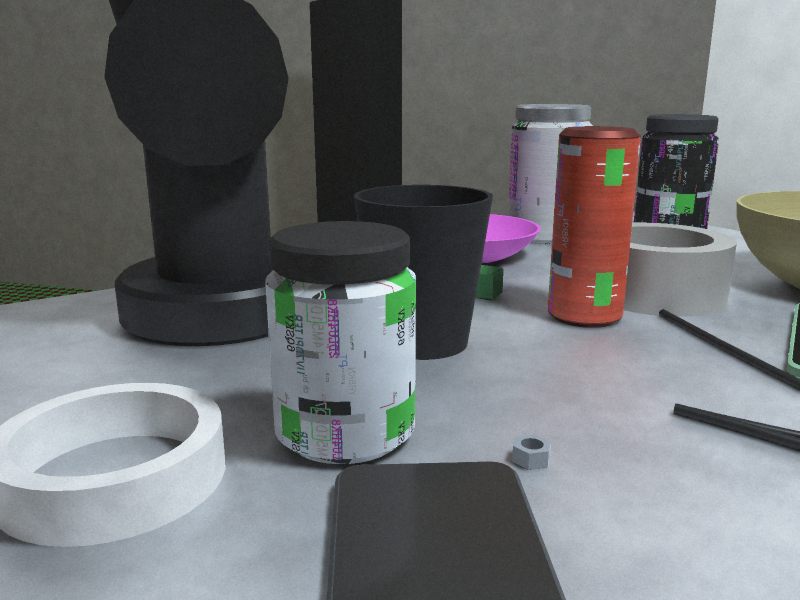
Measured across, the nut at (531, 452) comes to 1.6 cm.
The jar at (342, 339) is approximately 6.5 cm in width.
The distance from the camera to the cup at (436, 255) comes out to 41.0 cm.
